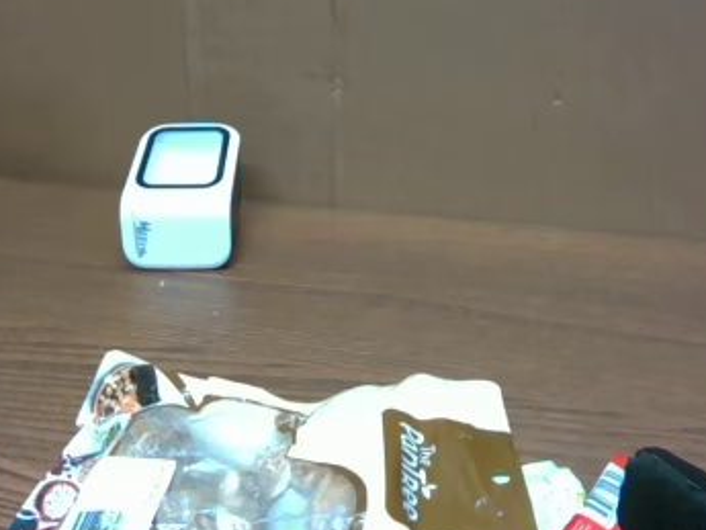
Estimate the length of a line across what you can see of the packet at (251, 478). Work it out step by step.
True size: about 21.8 cm
Endpoints: (46, 478), (522, 478)
Size in pixels = 522 - 46 = 476 px
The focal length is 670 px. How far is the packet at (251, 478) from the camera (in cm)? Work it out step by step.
Distance from the camera = focal length * true size / size in pixels = 670 * 21.8 / 476 = 30.7 cm
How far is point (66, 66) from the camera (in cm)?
68.8
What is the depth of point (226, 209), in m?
0.522
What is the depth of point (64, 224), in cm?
63.7
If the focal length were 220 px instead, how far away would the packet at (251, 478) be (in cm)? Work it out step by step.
Distance from the camera = focal length * true size / size in pixels = 220 * 21.8 / 476 = 10.1 cm
